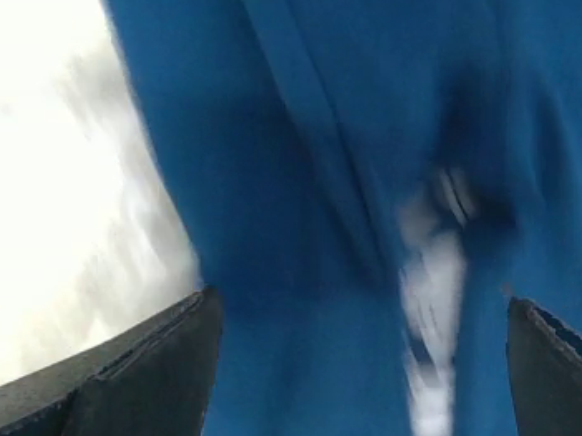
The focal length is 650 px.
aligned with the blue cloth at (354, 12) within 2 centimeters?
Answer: No
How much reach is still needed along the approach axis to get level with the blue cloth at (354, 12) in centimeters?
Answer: 7.1 centimeters along the approach axis.
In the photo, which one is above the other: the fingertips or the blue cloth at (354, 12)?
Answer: In the photo, the blue cloth at (354, 12) is above the fingertips.
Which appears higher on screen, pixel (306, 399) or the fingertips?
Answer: The fingertips are higher in the image.
